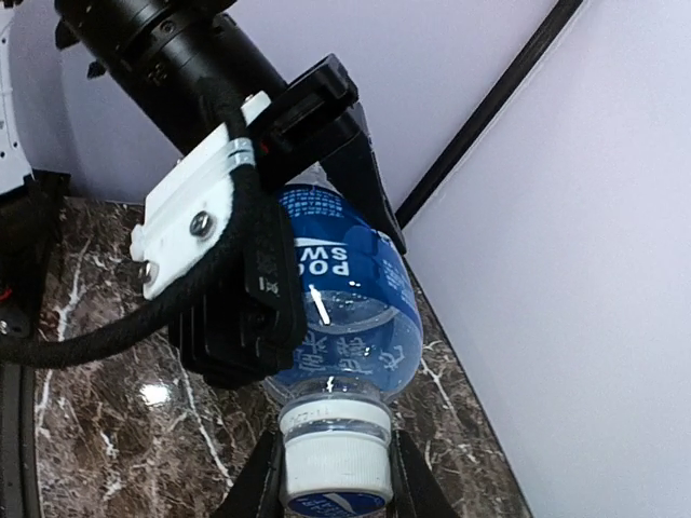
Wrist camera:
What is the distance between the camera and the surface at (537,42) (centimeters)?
Maybe 58.5 cm.
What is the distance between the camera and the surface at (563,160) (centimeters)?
Maybe 57.3 cm.
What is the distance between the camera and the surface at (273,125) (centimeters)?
Maybe 11.9 cm.
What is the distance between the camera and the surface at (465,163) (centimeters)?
Maybe 75.9 cm.
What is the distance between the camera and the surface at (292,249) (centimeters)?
Maybe 10.2 cm.
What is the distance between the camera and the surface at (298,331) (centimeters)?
Maybe 8.9 cm.
